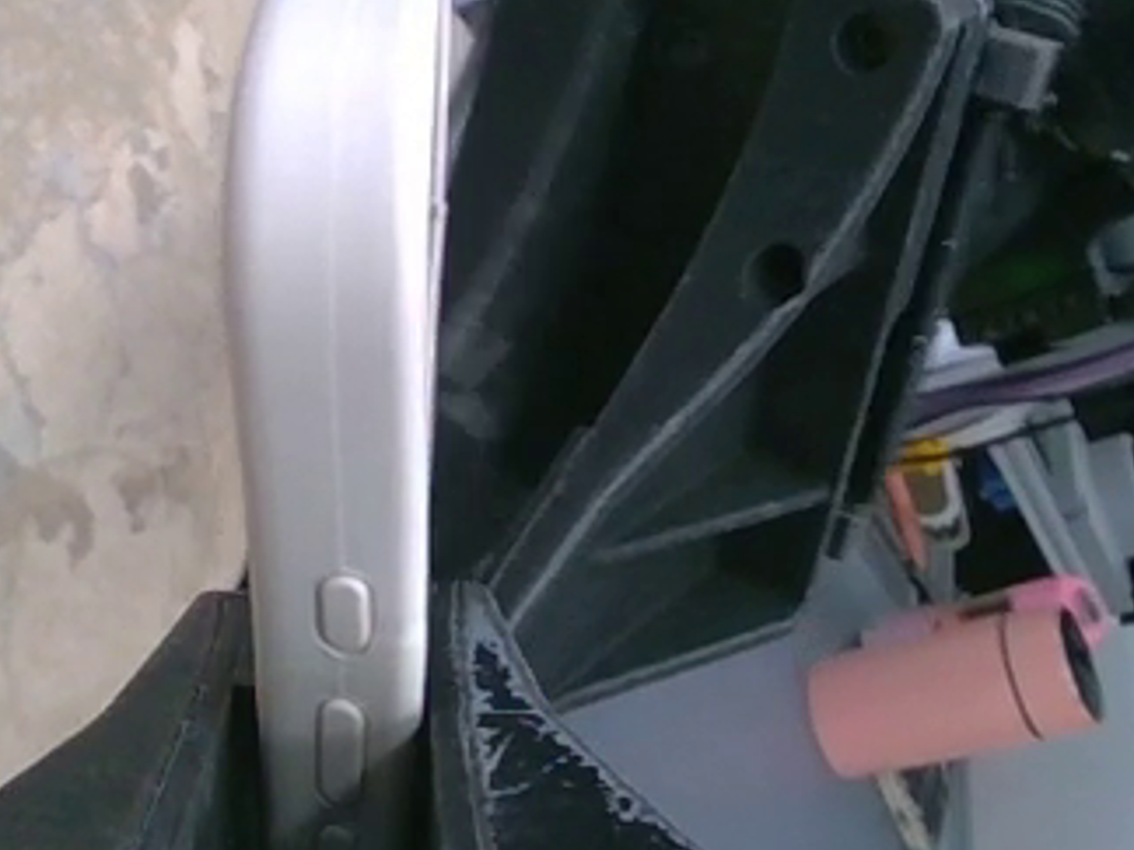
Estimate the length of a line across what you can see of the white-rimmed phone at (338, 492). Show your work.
Physical size ≈ 1.2 cm
Edge pixels: (247, 489), (429, 496)
Size in pixels = √((429 - 247)² + (496 - 489)²) = 182 px
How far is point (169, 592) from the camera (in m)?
0.43
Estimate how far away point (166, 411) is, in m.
0.46
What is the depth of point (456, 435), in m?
0.22
